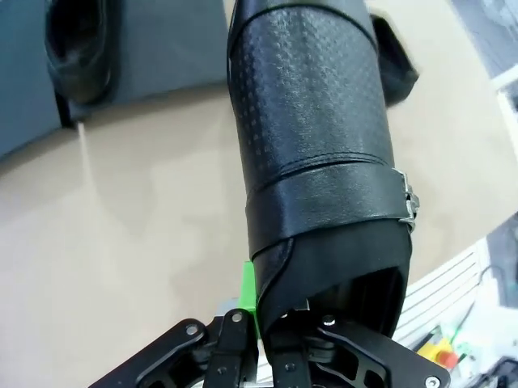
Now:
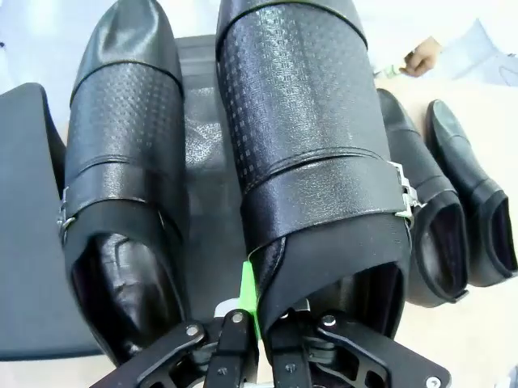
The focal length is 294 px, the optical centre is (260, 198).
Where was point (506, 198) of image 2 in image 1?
[380, 21]
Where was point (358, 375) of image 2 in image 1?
on the gripper
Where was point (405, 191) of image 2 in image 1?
on the gripper
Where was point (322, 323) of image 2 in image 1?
on the gripper
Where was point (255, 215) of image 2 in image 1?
on the gripper
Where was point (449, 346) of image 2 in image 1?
hidden
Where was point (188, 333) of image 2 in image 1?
on the gripper
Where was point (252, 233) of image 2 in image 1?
on the gripper
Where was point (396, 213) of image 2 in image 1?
on the gripper
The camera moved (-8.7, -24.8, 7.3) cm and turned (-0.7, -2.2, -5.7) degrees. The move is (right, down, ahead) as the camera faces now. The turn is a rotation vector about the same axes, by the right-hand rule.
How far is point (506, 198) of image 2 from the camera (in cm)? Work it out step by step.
Match in image 1: (380, 21)
Lens distortion: too large to triangulate
Depth ≈ 27.3 cm
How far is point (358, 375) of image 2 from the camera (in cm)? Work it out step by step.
Match in image 1: it moves with the camera, so can't triangulate
Depth ≈ 8.3 cm
